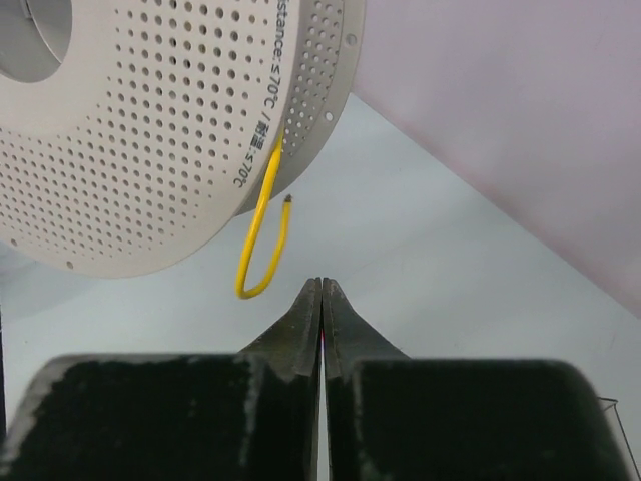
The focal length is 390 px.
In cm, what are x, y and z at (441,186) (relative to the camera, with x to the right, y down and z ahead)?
(20.0, -9.7, 67.3)

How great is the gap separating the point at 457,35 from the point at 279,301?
1.583ft

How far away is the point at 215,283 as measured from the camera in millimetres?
524

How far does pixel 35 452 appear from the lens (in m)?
0.030

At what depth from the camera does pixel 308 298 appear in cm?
12.0

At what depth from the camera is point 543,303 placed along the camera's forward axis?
1.688 feet

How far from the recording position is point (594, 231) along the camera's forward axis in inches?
20.53

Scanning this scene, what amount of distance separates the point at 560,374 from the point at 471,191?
0.678 meters

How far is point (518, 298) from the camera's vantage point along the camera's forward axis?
518 mm

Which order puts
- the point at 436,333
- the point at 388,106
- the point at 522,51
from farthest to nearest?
the point at 388,106 → the point at 522,51 → the point at 436,333

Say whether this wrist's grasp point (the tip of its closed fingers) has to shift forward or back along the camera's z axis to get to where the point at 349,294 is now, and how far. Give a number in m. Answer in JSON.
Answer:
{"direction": "forward", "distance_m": 0.367}

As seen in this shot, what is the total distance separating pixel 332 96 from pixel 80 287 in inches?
19.53

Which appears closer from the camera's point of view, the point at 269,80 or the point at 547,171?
the point at 269,80

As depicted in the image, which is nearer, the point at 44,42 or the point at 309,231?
the point at 44,42

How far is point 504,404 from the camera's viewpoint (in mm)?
32

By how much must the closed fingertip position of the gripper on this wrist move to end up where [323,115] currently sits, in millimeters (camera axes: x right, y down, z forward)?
(0, -70, 14)

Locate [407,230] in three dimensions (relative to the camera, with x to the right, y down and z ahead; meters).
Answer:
(0.125, -0.019, 0.598)

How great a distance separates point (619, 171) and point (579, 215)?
0.080 m

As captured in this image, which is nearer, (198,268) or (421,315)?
(421,315)

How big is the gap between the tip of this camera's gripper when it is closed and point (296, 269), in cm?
39.6

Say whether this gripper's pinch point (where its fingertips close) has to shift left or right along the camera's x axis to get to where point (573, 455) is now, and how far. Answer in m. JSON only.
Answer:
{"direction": "right", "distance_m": 0.020}

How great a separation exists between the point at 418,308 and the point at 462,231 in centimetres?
16.5

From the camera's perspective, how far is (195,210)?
0.425 ft

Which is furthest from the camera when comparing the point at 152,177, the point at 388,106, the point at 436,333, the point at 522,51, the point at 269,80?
the point at 388,106

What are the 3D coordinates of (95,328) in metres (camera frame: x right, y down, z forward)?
(-0.279, 0.103, 0.473)

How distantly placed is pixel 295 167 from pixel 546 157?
497 millimetres

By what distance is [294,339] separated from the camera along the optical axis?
3.48 inches
